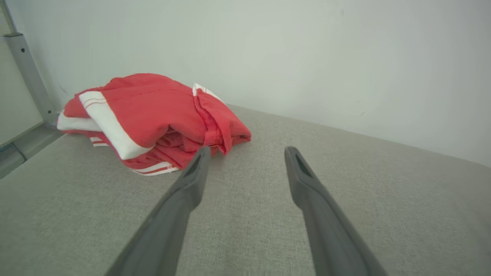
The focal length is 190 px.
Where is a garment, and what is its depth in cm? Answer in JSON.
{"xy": [155, 118], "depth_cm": 17.4}
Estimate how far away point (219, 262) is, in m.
0.170
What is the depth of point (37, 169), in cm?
22.1
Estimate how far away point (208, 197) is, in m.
0.217
